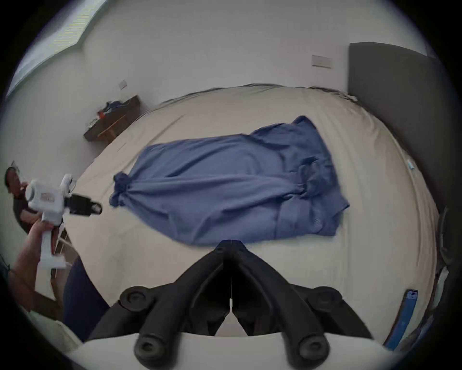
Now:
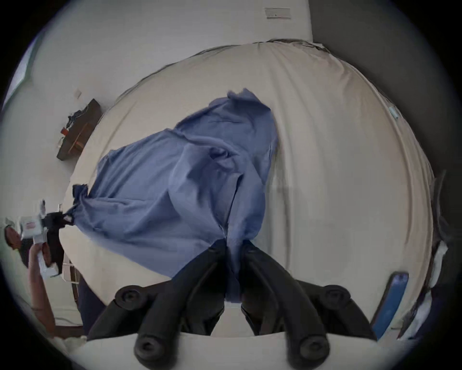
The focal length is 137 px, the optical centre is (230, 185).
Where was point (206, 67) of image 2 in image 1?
[260, 101]
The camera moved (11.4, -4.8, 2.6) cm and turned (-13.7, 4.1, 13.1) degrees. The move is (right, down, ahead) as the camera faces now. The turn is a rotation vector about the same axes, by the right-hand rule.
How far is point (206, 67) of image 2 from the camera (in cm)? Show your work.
In image 1: (260, 101)
Lens distortion: too large to triangulate
Depth by eye ≈ 49.5 cm
